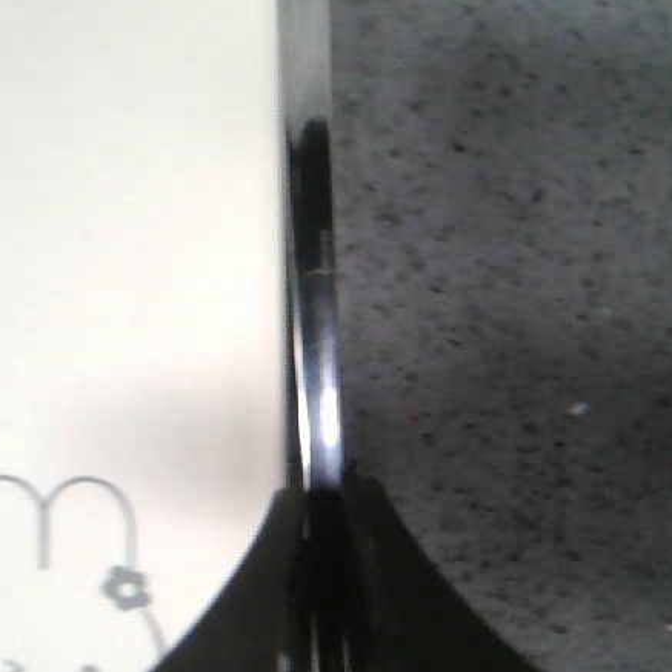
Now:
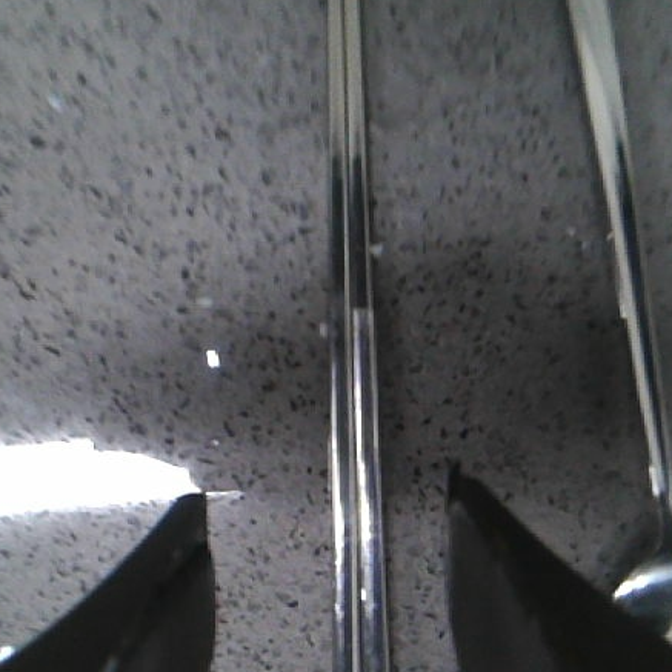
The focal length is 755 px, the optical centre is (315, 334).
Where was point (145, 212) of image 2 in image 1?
[561, 223]
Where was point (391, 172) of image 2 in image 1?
out of view
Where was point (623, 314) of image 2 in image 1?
out of view
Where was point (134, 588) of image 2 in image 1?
on the gripper
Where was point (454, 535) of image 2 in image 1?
on the gripper
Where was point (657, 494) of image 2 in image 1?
out of view
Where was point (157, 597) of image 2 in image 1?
on the gripper
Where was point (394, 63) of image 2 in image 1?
out of view
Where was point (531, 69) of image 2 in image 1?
out of view
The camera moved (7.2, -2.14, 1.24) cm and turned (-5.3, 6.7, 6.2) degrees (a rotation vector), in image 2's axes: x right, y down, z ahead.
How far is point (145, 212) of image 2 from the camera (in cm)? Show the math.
Same point in image 1: (561, 223)
Lens distortion: small
Without the rotation = (561, 223) rotated by (5.3, -6.7, -6.2) degrees = (453, 134)
Shift in x = 453 - 145 = 308 px
Pixels from centre = 453 - 315 = 138 px
Depth = (focal length * move right - pixels from centre * move ahead) / shift = (755 * 7.2 - 138 * 1.24) / 308 = (5436 - 171.12) / 308 = 5264.88 / 308 = 17.1 cm
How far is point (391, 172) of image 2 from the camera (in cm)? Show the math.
Same point in image 1: out of view, so can't triangulate
Depth ≈ 17.4 cm
